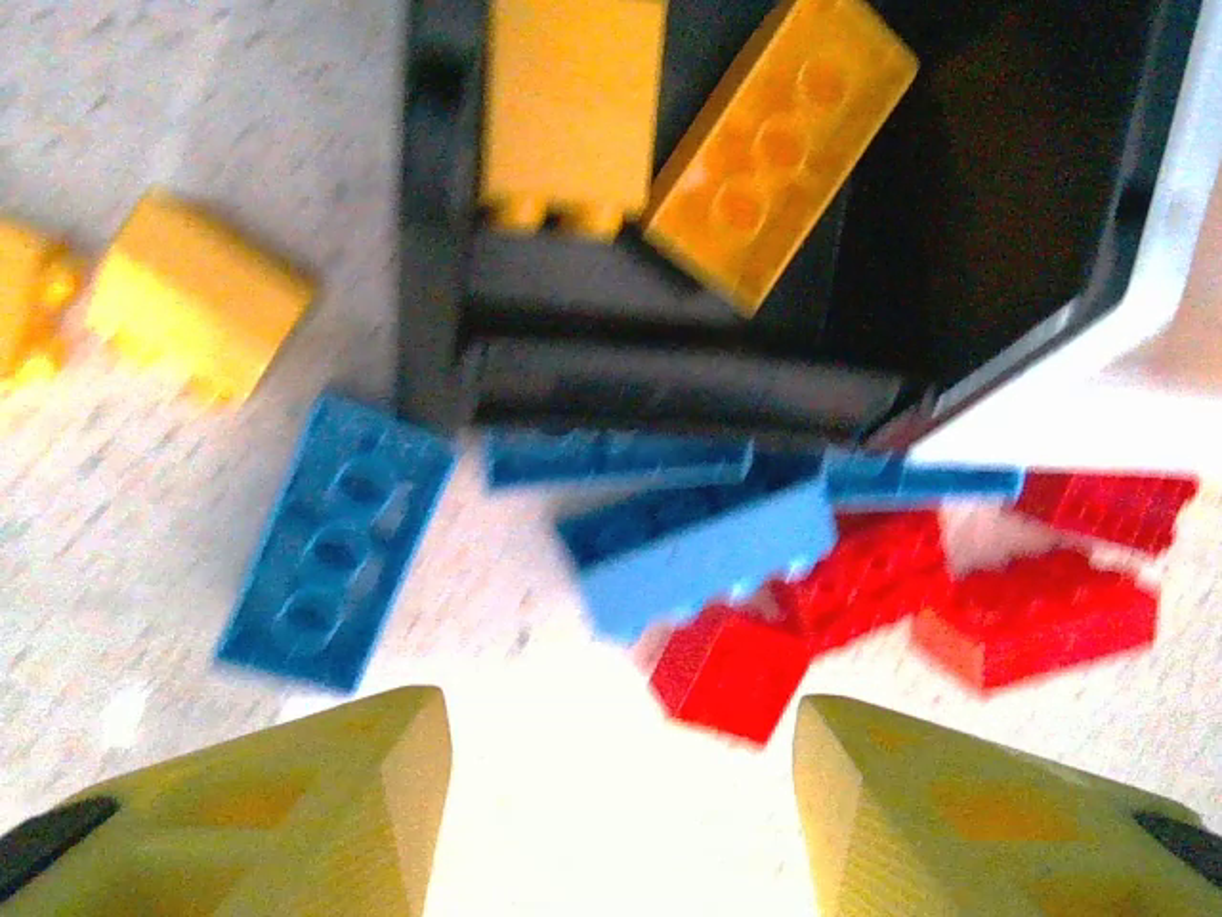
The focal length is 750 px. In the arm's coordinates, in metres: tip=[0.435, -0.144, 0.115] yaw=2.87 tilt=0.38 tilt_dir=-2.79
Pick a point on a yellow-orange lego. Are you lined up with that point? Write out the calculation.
Yellow-orange lego: pixel (193, 304)
Where the gripper would land: (498, 495)
Gap right in the image ≈ -0.058 m
Gap up in the image ≈ 0.050 m
Image right, in the arm's axes = (cos(yaw), sin(yaw)) = (cos(2.87), sin(2.87)) = (-0.963, 0.268)
Image up, in the arm's axes = (-sin(yaw), cos(yaw)) = (-0.268, -0.963)
Move = gap right · image right + gap up · image up = -0.058 · (-0.963, 0.268) + 0.050 · (-0.268, -0.963) = (0.042, -0.064) m
New position = tip + move = (0.435, -0.144) + (0.042, -0.064) = (0.477, -0.208) m
Distance to move = √(0.042² + (-0.064)²) = 0.077 m
Lined up (within 0.02 m)? 0.077 ≥ 0.02, so no
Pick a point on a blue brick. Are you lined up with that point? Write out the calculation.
Blue brick: pixel (367, 482)
Where the gripper would land: (498, 495)
Gap right in the image ≈ -0.030 m
Gap up in the image ≈ 0.012 m
Image right, in the arm's axes = (cos(yaw), sin(yaw)) = (cos(2.87), sin(2.87)) = (-0.963, 0.268)
Image up, in the arm's axes = (-sin(yaw), cos(yaw)) = (-0.268, -0.963)
Move = gap right · image right + gap up · image up = -0.030 · (-0.963, 0.268) + 0.012 · (-0.268, -0.963) = (0.026, -0.020) m
New position = tip + move = (0.435, -0.144) + (0.026, -0.020) = (0.461, -0.164) m
Distance to move = √(0.026² + (-0.020)²) = 0.033 m
Lined up (within 0.02 m)? 0.033 ≥ 0.02, so no
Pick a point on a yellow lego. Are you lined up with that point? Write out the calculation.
Yellow lego: pixel (821, 75)
Where the gripper would land: (498, 495)
Gap right in the image ≈ 0.069 m
Gap up in the image ≈ 0.096 m
Image right, in the arm's axes = (cos(yaw), sin(yaw)) = (cos(2.87), sin(2.87)) = (-0.963, 0.268)
Image up, in the arm's axes = (-sin(yaw), cos(yaw)) = (-0.268, -0.963)
Move = gap right · image right + gap up · image up = 0.069 · (-0.963, 0.268) + 0.096 · (-0.268, -0.963) = (-0.092, -0.074) m
New position = tip + move = (0.435, -0.144) + (-0.092, -0.074) = (0.343, -0.218) m
Distance to move = √((-0.092)² + (-0.074)²) = 0.118 m
Lined up (within 0.02 m)? 0.118 ≥ 0.02, so no
